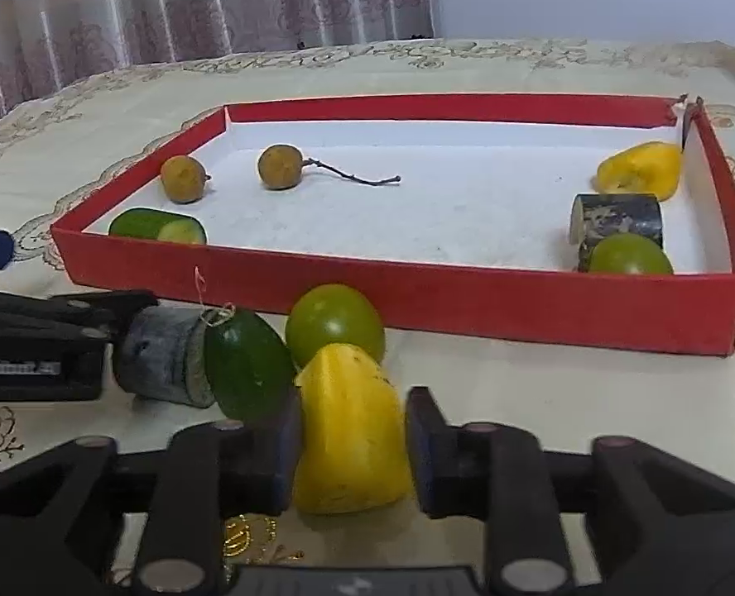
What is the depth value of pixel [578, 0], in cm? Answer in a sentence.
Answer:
From the lens, pixel [578, 0] is about 112.0 cm away.
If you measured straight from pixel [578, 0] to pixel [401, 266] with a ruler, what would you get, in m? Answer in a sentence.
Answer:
Going straight from pixel [578, 0] to pixel [401, 266] covers 1.167 m.
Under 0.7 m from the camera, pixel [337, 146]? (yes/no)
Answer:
yes
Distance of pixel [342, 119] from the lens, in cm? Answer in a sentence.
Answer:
In this image, the depth of pixel [342, 119] is roughly 40.2 cm.
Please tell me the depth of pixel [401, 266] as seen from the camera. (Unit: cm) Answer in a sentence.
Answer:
From the lens, pixel [401, 266] is about 21.6 cm away.
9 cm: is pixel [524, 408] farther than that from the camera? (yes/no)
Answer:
yes
